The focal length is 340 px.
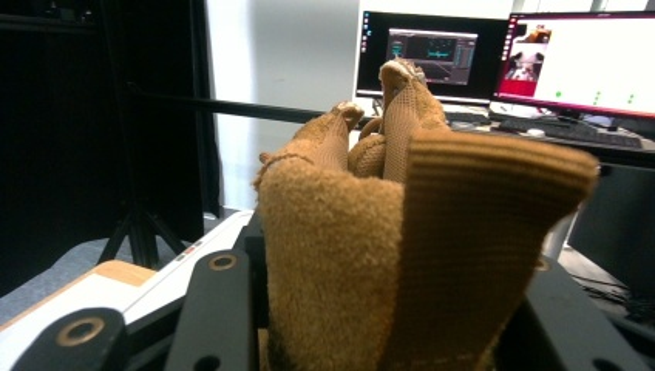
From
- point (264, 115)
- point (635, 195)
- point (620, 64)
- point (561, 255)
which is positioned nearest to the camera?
point (264, 115)

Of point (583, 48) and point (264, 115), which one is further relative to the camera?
point (583, 48)

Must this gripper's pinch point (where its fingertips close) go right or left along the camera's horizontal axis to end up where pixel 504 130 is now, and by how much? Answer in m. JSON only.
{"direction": "right", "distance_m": 0.650}

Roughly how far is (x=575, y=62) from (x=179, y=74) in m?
1.51

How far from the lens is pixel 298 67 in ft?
5.22

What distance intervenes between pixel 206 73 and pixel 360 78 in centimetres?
77.4

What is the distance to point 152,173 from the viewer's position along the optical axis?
1.45m

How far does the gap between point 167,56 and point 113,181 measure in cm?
60.7

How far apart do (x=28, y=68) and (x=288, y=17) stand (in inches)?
38.80

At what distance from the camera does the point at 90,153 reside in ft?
4.36

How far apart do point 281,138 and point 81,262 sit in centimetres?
102.4

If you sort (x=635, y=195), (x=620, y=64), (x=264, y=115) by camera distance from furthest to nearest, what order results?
1. (x=635, y=195)
2. (x=620, y=64)
3. (x=264, y=115)

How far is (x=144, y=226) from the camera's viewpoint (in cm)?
146.4

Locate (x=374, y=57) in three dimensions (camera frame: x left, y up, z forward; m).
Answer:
(-0.211, 0.561, 1.481)

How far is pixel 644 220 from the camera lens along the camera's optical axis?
4.211 ft

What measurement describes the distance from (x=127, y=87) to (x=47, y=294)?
810 millimetres

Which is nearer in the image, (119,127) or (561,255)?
(119,127)

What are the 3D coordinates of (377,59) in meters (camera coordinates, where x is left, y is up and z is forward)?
(-0.225, 0.555, 1.482)

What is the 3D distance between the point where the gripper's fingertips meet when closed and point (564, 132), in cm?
143.8

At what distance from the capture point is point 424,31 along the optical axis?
4.660 feet

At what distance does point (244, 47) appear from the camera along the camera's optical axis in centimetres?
161.7

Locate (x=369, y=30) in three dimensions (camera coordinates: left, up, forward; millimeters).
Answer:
(-186, 668, 1445)

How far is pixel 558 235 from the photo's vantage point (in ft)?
5.03

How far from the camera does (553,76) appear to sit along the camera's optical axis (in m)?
1.34

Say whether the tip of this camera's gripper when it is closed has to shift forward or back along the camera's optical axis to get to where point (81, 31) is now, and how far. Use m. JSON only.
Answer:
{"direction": "forward", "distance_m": 1.036}

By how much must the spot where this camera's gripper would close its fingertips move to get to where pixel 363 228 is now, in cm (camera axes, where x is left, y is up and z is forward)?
(0.3, -0.1, -5.5)
